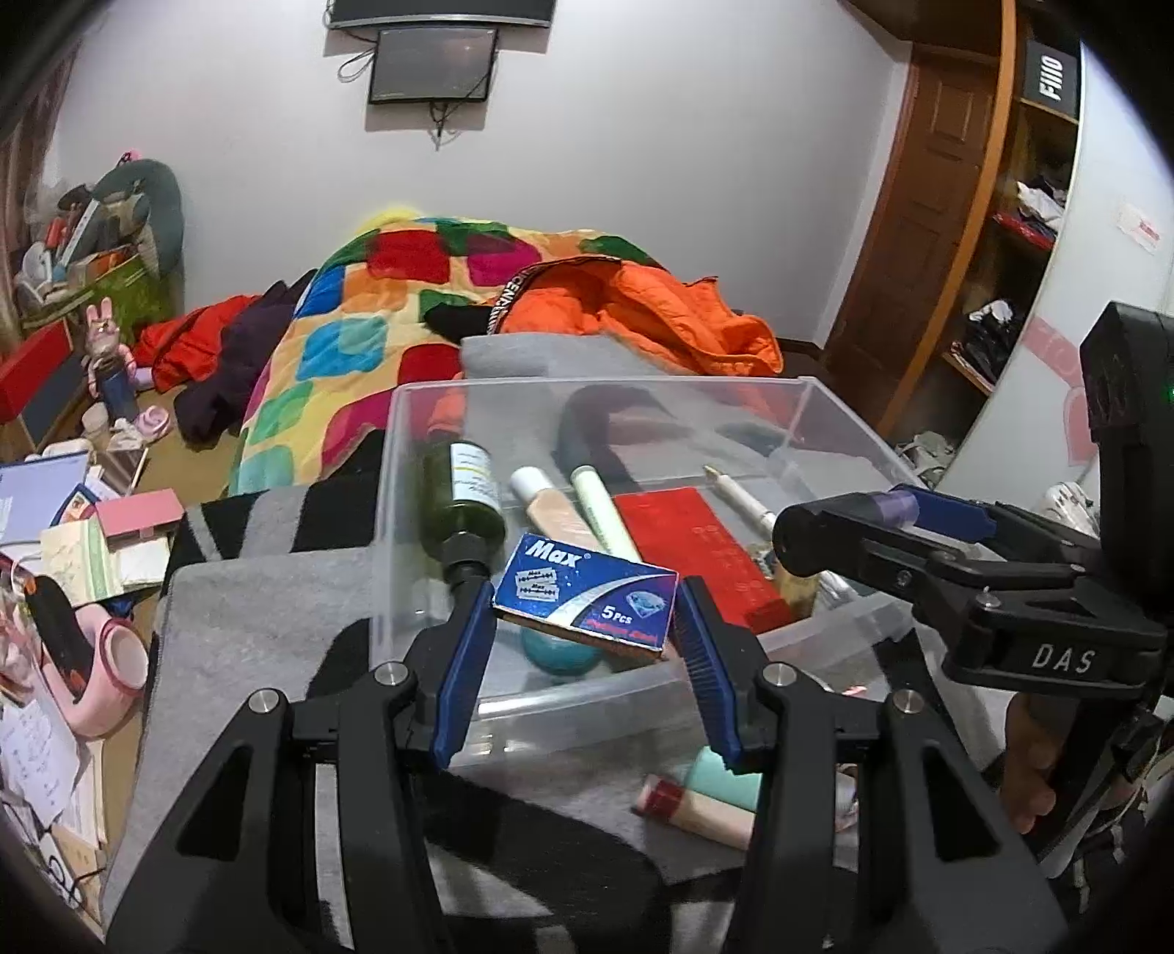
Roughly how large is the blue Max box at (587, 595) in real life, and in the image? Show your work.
True size ≈ 4.7 cm
Edges: (504, 574), (670, 617)
Apparent size = √((670 - 504)² + (617 - 574)²) = 171 px
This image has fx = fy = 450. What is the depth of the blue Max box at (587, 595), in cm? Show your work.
Distance from the camera = focal length × true size / apparent size = 450 × 4.7 / 171 = 12.4 cm
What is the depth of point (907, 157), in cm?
136.6
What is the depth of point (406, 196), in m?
1.29
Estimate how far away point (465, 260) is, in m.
0.73
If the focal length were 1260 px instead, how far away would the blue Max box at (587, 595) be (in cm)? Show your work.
Distance from the camera = focal length × true size / apparent size = 1260 × 4.7 / 171 = 34.6 cm
